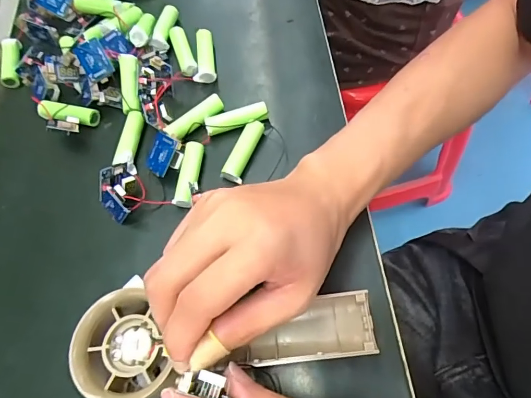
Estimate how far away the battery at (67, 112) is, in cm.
32.8
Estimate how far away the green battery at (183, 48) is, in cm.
34.9
